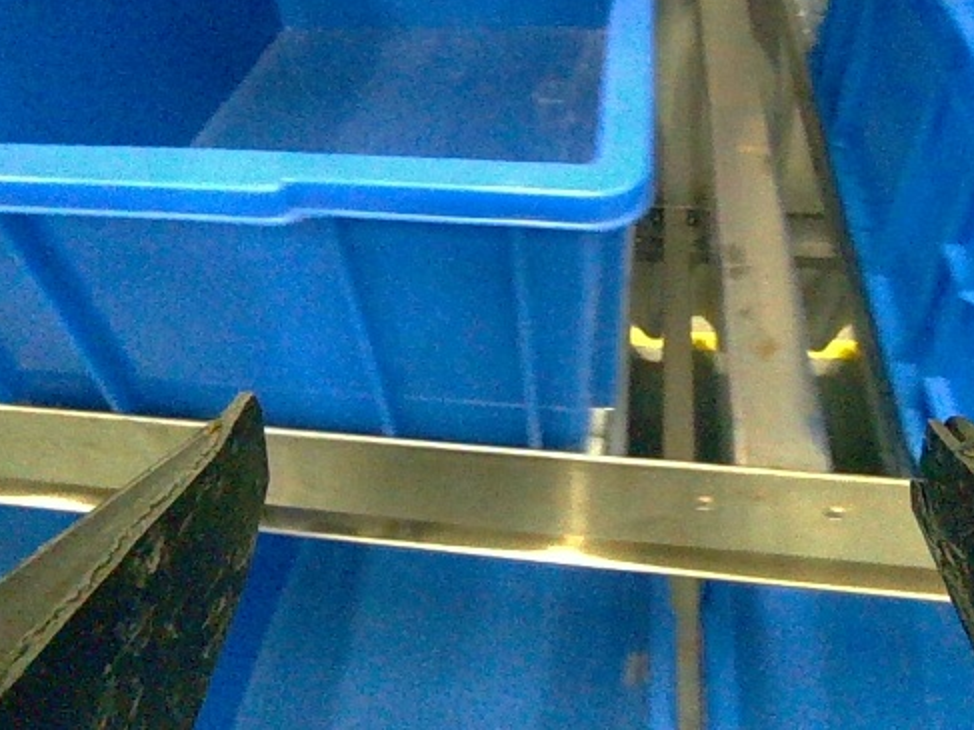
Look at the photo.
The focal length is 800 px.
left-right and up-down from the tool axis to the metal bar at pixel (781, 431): right 9.9 centimeters, down 16.2 centimeters
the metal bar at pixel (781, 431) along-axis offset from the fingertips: 18.0 centimeters
